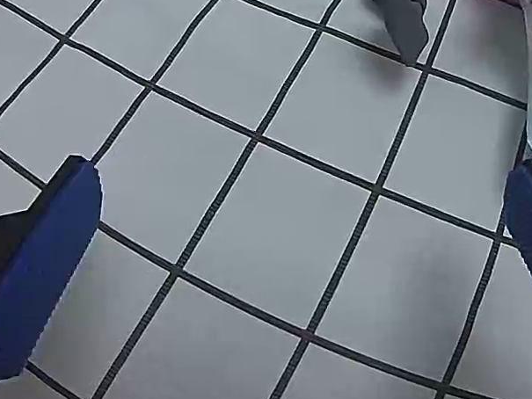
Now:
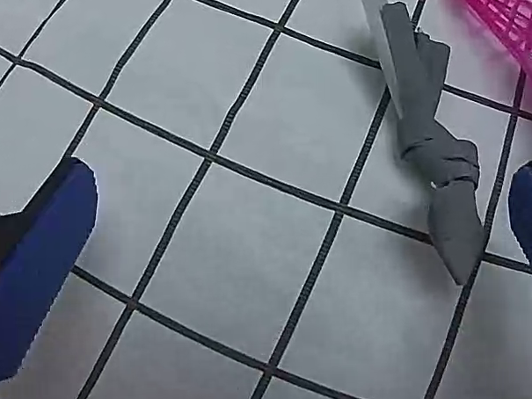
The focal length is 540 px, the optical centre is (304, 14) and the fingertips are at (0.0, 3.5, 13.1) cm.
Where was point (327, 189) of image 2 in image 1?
[311, 15]
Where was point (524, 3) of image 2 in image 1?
out of view
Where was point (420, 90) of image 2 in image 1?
out of view
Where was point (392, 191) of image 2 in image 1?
[361, 21]
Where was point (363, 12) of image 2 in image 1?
out of view
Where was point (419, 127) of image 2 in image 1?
out of view
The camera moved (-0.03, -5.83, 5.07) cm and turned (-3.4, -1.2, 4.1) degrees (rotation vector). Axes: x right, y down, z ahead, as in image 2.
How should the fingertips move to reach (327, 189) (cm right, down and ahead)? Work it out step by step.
Match in image 1: (311, 15)
Lens distortion: small
Corrected for the turn = (311, 15) rotated by (3.4, 1.2, -4.1) degrees = (321, -18)
Disparity in y = -18 - 189 = -207 px
Pixels from centre = -18 - 14 = -32 px
Depth = (focal length * move down - pixels from centre * move ahead) / disparity = (540 * (-5.83) - (-32) * 5.07) / (-207) = (-3148.2 - (-162.24)) / (-207) = -2985.96 / (-207) = 14.4 cm
Right of the camera = (x - centre x) * depth / focal length = (327 - 304) * 14.4 / 540 = 0.6 cm
Down from the camera = (y - centre y) * depth / focal length = (189 - 14) * 14.4 / 540 = 4.7 cm
Offset = (right, down, depth) - fingertips = (0.6, 4.7, 14.4) - (0.0, 3.5, 13.1) = (0.6, 1.2, 1.3) cm
Would closing now pinch that exact spot? maybe
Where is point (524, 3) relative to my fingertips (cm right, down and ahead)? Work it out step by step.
Match in image 1: out of view, so can't triangulate
Estimated depth: about 15.3 cm
Right of the camera: about 6.6 cm
Down from the camera: about -0.3 cm
Offset = (right, down, depth) - fingertips = (6.6, -0.3, 15.3) - (0.0, 3.5, 13.1) = (6.6, -3.8, 2.2) cm
Would closing now pinch that exact spot? no
